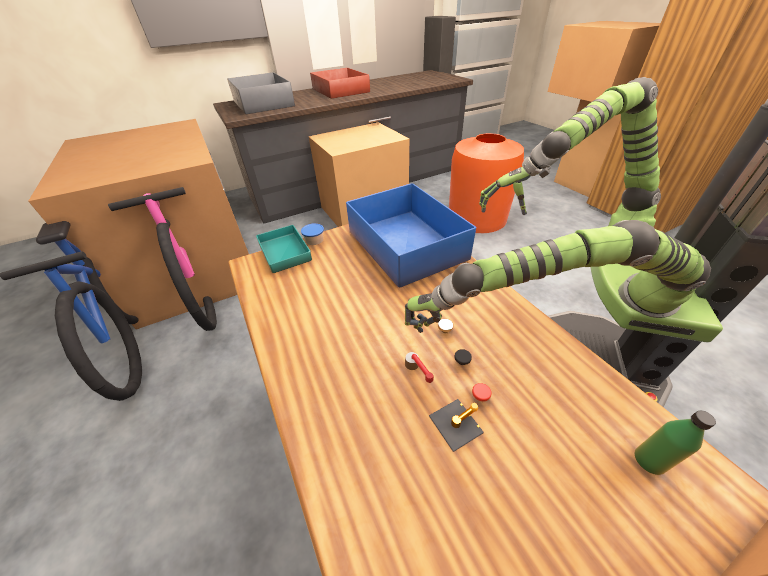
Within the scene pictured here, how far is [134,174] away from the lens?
177.1cm

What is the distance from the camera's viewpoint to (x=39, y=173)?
2.92 meters

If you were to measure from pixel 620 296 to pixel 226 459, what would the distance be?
5.975 feet

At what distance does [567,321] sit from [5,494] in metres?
2.85

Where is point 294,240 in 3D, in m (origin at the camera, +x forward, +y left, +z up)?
(1.551, 0.424, 0.225)

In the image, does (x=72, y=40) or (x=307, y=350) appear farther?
(x=72, y=40)

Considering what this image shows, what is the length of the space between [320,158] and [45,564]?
9.177 feet

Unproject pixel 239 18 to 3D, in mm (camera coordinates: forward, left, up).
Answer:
(2876, 1269, 2366)

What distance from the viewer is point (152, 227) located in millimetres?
1903

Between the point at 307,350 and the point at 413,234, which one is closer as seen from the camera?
the point at 307,350

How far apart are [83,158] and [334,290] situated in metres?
1.94

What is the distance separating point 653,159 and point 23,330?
12.093 feet

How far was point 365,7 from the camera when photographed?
325.5 cm

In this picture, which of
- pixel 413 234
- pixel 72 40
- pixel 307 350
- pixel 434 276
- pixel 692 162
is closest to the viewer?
pixel 307 350

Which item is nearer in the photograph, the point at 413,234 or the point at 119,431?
the point at 413,234

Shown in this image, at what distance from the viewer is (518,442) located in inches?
32.88

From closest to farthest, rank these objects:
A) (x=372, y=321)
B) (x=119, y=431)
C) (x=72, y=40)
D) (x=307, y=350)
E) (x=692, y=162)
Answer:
(x=307, y=350) < (x=372, y=321) < (x=119, y=431) < (x=692, y=162) < (x=72, y=40)

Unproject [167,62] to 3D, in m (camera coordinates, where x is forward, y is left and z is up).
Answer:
(2.893, 1.912, 1.991)

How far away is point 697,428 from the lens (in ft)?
2.15

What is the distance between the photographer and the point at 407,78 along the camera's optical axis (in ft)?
11.38

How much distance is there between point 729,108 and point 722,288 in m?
1.92

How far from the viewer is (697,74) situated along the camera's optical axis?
7.185 feet

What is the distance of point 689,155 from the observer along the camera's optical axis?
2387 mm
